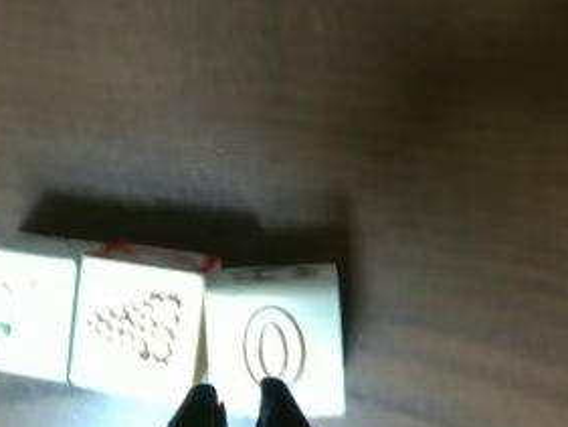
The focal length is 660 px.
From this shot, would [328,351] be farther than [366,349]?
No

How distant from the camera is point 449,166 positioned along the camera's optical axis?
17.2 cm

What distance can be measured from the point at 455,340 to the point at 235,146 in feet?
0.251

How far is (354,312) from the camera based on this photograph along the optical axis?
17.6 centimetres

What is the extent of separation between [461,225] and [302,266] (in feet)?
0.140

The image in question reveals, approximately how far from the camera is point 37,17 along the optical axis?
0.176 m

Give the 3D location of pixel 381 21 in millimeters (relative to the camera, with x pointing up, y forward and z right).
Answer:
(50, 171, 25)

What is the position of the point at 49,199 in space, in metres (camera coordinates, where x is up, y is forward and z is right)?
(0.004, 0.179, -0.066)

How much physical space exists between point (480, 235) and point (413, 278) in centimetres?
2.0

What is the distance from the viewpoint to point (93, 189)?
0.178m

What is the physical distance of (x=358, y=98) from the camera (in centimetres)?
17.3

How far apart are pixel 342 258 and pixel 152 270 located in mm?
52

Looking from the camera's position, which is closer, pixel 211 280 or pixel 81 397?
pixel 211 280

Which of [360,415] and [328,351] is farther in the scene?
[360,415]

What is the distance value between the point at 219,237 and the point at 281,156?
0.027 meters

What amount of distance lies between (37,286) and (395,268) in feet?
0.296

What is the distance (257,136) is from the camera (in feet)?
0.573

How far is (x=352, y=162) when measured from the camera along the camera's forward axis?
0.570 ft

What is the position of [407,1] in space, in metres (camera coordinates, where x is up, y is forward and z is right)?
(0.055, 0.170, 0.031)

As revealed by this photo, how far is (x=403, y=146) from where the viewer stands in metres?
0.173

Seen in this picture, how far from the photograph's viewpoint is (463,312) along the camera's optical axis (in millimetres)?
174
